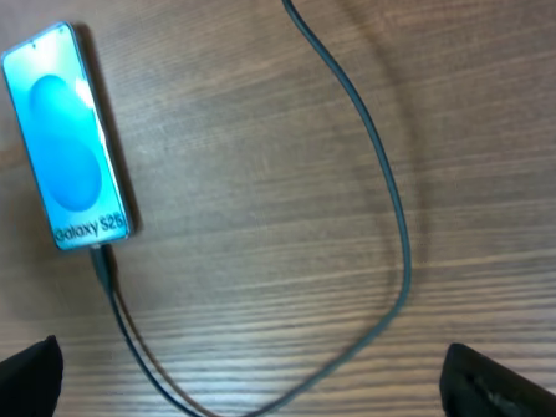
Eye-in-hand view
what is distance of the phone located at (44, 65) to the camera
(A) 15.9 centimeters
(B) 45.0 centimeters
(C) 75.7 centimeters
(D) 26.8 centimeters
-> D
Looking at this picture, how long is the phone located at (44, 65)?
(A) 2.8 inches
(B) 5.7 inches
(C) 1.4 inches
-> B
